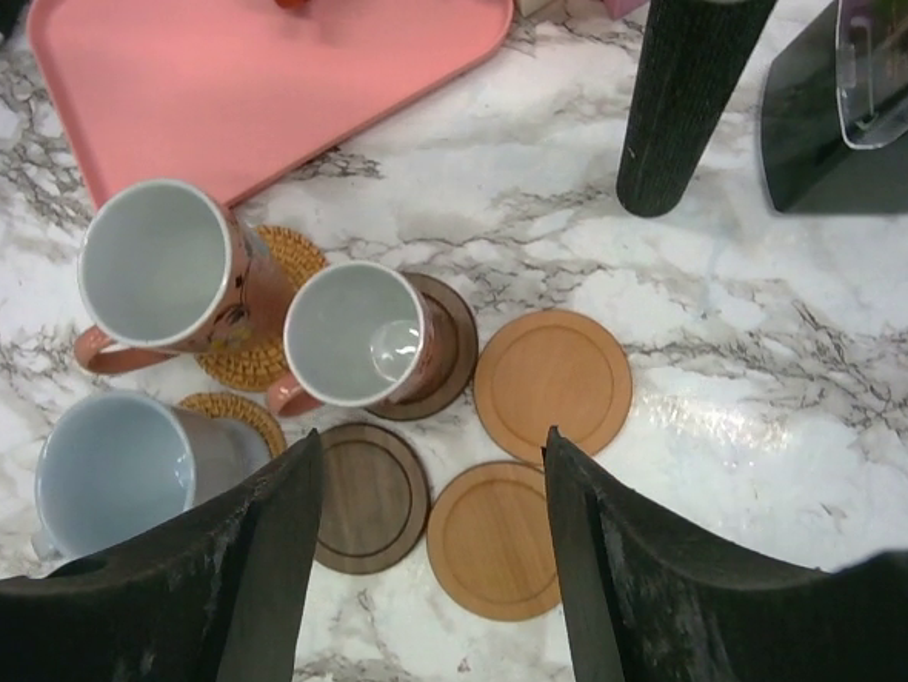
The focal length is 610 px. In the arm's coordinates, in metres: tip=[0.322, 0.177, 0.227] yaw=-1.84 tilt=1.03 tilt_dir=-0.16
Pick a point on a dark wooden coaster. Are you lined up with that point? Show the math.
Dark wooden coaster: pixel (377, 488)
Going straight down, the gripper lands at: (511, 457)
Error right in the image: about -0.080 m
Error up in the image: about -0.017 m
Image right, in the arm's axes = (cos(yaw), sin(yaw)) = (cos(-1.84), sin(-1.84)) = (-0.266, -0.964)
Image up, in the arm's axes = (-sin(yaw), cos(yaw)) = (0.964, -0.266)
Move = error right * image right + error up * image up = -0.080 * (-0.266, -0.964) + (-0.017) * (0.964, -0.266) = (0.005, 0.082) m
Goal = tip + move = (0.322, 0.177) + (0.005, 0.082) = (0.327, 0.259) m
Length of the move = sqrt(0.005^2 + 0.082^2) = 0.082 m
Lined up (within 0.02 m)? 0.082 >= 0.02, so no
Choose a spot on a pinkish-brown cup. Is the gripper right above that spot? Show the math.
Pinkish-brown cup: pixel (179, 277)
Going straight down, the gripper lands at: (511, 457)
Error right in the image: about -0.180 m
Error up in the image: about 0.103 m
Image right, in the arm's axes = (cos(yaw), sin(yaw)) = (cos(-1.84), sin(-1.84)) = (-0.266, -0.964)
Image up, in the arm's axes = (-sin(yaw), cos(yaw)) = (0.964, -0.266)
Move = error right * image right + error up * image up = -0.180 * (-0.266, -0.964) + 0.103 * (0.964, -0.266) = (0.147, 0.146) m
Goal = tip + move = (0.322, 0.177) + (0.147, 0.146) = (0.469, 0.323) m
Length of the move = sqrt(0.147^2 + 0.146^2) = 0.207 m
Lined up (within 0.02 m)? 0.207 >= 0.02, so no
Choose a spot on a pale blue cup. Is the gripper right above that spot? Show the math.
Pale blue cup: pixel (126, 462)
Going straight down, the gripper lands at: (511, 457)
Error right in the image: about -0.201 m
Error up in the image: about -0.001 m
Image right, in the arm's axes = (cos(yaw), sin(yaw)) = (cos(-1.84), sin(-1.84)) = (-0.266, -0.964)
Image up, in the arm's axes = (-sin(yaw), cos(yaw)) = (0.964, -0.266)
Move = error right * image right + error up * image up = -0.201 * (-0.266, -0.964) + (-0.001) * (0.964, -0.266) = (0.053, 0.194) m
Goal = tip + move = (0.322, 0.177) + (0.053, 0.194) = (0.375, 0.371) m
Length of the move = sqrt(0.053^2 + 0.194^2) = 0.201 m
Lined up (within 0.02 m)? 0.201 >= 0.02, so no
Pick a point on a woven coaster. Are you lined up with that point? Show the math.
Woven coaster: pixel (250, 370)
Going straight down, the gripper lands at: (511, 457)
Error right in the image: about -0.164 m
Error up in the image: about 0.057 m
Image right, in the arm's axes = (cos(yaw), sin(yaw)) = (cos(-1.84), sin(-1.84)) = (-0.266, -0.964)
Image up, in the arm's axes = (-sin(yaw), cos(yaw)) = (0.964, -0.266)
Move = error right * image right + error up * image up = -0.164 * (-0.266, -0.964) + 0.057 * (0.964, -0.266) = (0.099, 0.143) m
Goal = tip + move = (0.322, 0.177) + (0.099, 0.143) = (0.421, 0.320) m
Length of the move = sqrt(0.099^2 + 0.143^2) = 0.174 m
Lined up (within 0.02 m)? 0.174 >= 0.02, so no
